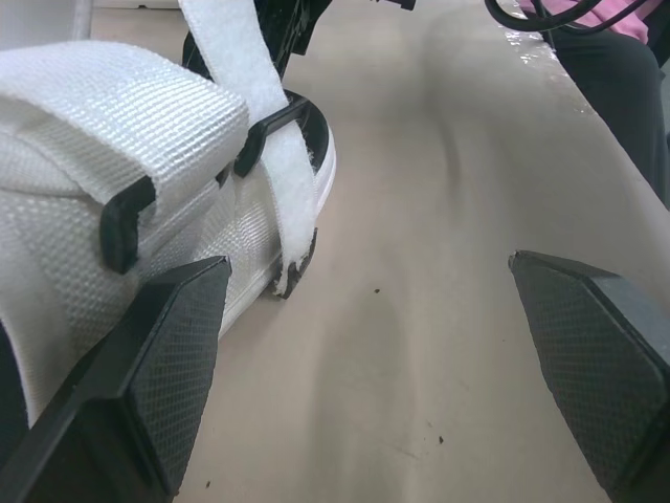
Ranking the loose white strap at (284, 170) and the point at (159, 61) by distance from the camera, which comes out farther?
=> loose white strap at (284, 170)
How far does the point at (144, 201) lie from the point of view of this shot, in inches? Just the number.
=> 2.7
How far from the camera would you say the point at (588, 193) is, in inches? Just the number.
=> 7.0
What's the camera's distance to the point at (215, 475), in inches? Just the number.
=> 3.8
